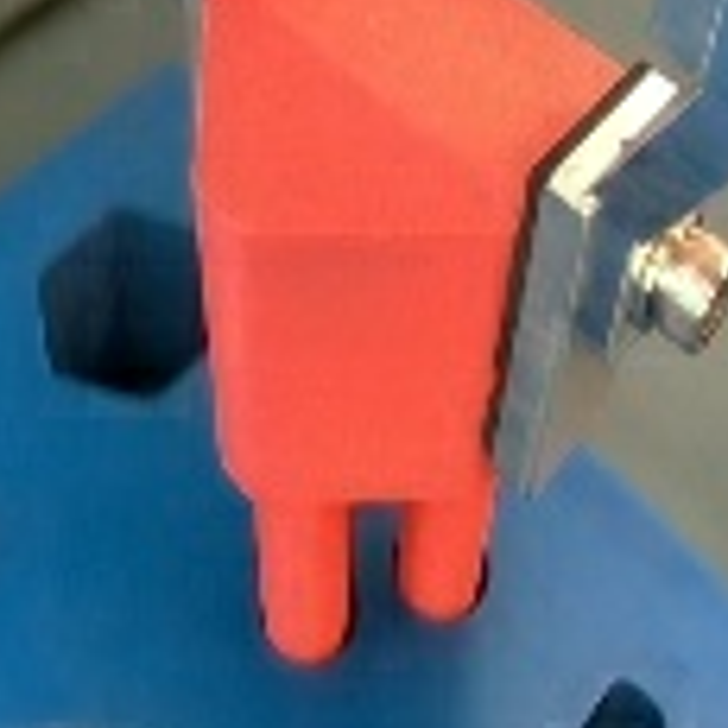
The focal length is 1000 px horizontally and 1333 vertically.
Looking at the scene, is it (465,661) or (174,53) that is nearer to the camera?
(465,661)

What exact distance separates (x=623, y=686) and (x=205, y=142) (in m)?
0.108

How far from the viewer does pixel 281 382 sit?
136mm

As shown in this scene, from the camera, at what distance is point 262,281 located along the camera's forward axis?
0.126 m

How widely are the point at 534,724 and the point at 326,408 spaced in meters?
0.066

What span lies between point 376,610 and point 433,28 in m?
0.082

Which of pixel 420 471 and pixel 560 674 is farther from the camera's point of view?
pixel 560 674

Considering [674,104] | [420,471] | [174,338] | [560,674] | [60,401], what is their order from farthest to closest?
[174,338]
[60,401]
[560,674]
[420,471]
[674,104]

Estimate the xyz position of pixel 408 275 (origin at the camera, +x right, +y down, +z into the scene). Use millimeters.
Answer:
(5, -8, 125)

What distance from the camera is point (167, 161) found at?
236 mm

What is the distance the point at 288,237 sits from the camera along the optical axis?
0.399ft

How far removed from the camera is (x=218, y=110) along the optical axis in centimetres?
13.1

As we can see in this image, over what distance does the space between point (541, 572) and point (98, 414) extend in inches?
3.59

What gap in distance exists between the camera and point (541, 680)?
0.178m

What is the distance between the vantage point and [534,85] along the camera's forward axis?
13.4cm

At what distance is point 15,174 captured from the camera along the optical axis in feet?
0.985

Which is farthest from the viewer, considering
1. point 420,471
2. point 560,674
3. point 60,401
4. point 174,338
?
point 174,338

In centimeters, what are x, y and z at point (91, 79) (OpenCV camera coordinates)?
(-8.8, -6.9, 32.3)

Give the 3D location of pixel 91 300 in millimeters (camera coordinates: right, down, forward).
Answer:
(-65, -11, 234)

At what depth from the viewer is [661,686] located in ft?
0.588

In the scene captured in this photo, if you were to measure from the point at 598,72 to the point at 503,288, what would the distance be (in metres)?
0.027

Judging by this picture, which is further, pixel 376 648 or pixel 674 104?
pixel 376 648
